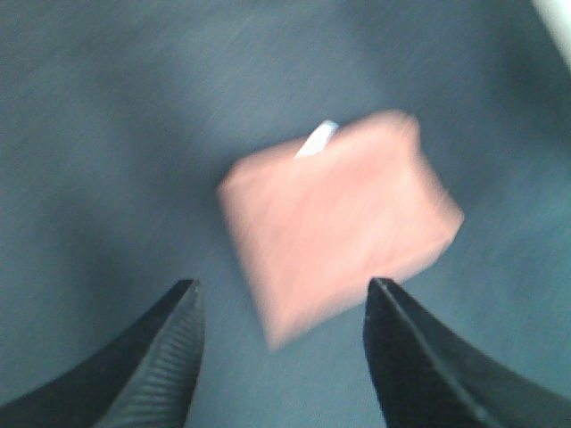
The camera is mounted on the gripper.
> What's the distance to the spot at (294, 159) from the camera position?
37.7 centimetres
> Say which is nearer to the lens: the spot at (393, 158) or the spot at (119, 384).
the spot at (119, 384)
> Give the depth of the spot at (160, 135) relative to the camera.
34.9 centimetres
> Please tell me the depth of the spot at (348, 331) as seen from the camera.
36.8 centimetres
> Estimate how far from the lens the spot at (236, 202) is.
35.8 centimetres
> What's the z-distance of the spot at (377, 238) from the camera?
38.8 centimetres
